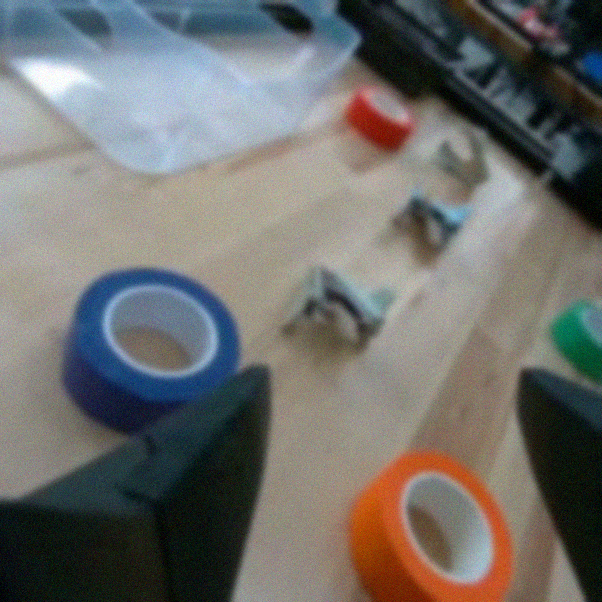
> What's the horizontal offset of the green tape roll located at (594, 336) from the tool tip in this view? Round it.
0.17 metres right
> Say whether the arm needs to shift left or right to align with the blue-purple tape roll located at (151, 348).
left
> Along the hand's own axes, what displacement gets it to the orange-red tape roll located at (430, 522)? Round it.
0.03 metres right / 0.11 metres down / 0.09 metres forward
